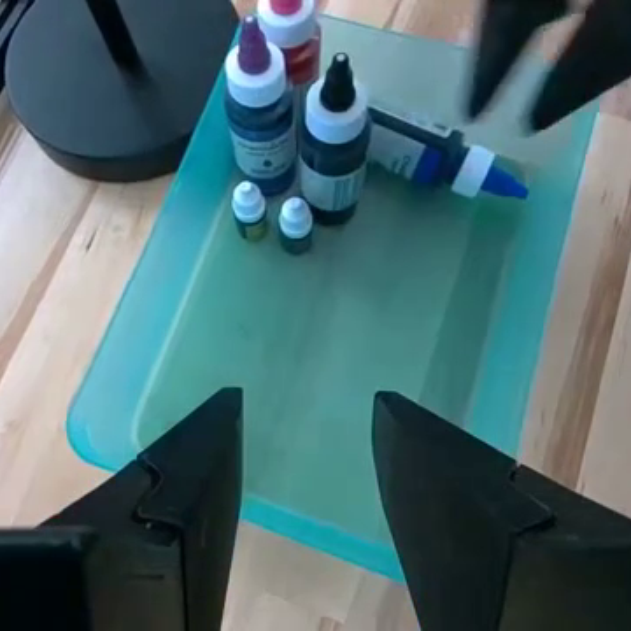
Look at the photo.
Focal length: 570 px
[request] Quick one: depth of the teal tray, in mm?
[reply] 320 millimeters
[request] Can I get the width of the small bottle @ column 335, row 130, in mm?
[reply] 32 millimeters
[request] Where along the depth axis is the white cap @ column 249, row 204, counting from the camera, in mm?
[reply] 302 millimeters
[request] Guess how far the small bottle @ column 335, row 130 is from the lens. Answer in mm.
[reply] 263 millimeters
